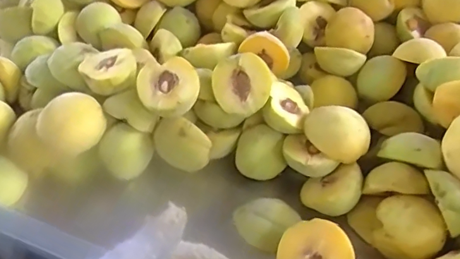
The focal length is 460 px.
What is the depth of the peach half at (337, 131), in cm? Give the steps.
Edges: (303, 132), (370, 132)
Actual size ≈ 6.6 cm
Size in pixels = 370 − 303 = 67 px
Distance = focal length × actual size / size in pixels = 460 × 6.6 / 67 = 45.3 cm
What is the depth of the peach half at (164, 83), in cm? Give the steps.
Edges: (136, 86), (200, 86)
Actual size ≈ 6.4 cm
Size in pixels = 200 − 136 = 64 px
Distance = focal length × actual size / size in pixels = 460 × 6.4 / 64 = 46.0 cm
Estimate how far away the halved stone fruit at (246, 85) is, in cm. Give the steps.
Edges: (245, 52), (245, 117)
Actual size ≈ 6.8 cm
Size in pixels = 117 − 52 = 65 px
Distance = focal length × actual size / size in pixels = 460 × 6.8 / 65 = 48.1 cm
